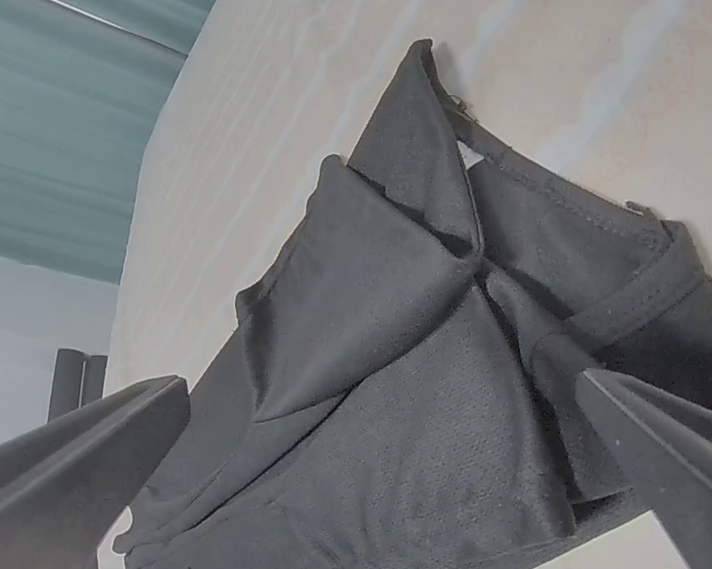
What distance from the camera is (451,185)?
17.3 cm

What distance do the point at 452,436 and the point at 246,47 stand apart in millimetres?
586

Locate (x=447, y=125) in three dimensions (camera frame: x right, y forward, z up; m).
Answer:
(0.042, 0.180, 0.070)

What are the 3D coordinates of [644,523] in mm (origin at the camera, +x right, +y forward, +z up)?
(79, 104, -73)

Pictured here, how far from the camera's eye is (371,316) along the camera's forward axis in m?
0.191

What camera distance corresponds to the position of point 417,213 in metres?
0.188

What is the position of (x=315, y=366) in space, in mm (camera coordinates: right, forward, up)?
(-21, 223, -42)

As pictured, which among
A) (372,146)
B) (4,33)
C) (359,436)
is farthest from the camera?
(4,33)

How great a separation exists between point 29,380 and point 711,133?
268.1 centimetres

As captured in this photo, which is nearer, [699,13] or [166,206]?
[699,13]

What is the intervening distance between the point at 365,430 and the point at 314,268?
0.100m

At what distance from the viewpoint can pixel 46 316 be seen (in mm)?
2158

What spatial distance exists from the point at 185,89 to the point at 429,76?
95.6 centimetres

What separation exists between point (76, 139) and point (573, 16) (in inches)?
83.01

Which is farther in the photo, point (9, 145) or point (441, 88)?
point (9, 145)

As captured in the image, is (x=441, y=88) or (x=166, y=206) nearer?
(x=441, y=88)

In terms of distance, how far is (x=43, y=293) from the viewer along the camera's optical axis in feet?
7.205

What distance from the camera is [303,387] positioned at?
0.231m

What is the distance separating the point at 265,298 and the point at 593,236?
21.8 centimetres

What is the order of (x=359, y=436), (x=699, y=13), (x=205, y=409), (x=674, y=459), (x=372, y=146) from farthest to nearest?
(x=205, y=409) → (x=372, y=146) → (x=359, y=436) → (x=699, y=13) → (x=674, y=459)

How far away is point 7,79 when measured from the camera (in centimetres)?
133.1

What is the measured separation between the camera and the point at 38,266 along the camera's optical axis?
222.3 centimetres

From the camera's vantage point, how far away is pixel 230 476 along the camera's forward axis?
0.303 meters
